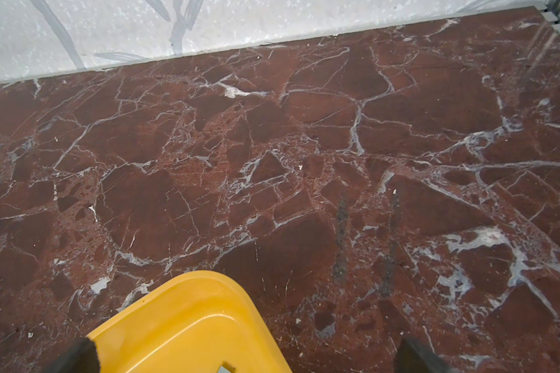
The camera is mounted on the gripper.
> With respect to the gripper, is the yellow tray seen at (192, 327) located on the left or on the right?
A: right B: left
B: left
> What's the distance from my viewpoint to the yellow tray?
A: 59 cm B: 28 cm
B: 28 cm
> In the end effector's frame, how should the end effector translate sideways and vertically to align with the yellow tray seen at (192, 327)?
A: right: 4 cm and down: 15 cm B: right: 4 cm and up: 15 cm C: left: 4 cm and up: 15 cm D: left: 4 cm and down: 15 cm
D: left: 4 cm and down: 15 cm
